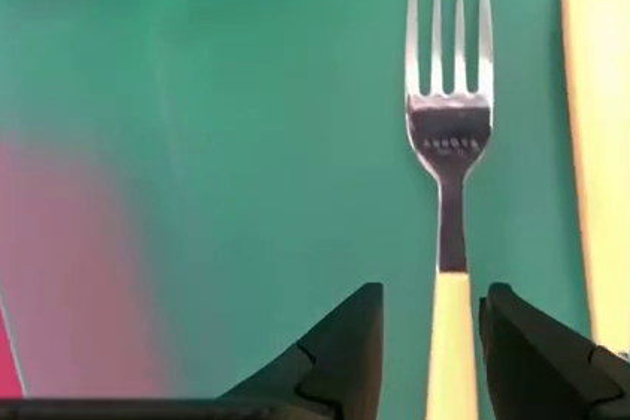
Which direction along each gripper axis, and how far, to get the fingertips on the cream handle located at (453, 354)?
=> right by 0.009 m, down by 0.028 m and forward by 0.021 m
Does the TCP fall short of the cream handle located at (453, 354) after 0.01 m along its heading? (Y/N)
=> Y
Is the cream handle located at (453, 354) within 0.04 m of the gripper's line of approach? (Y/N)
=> Y
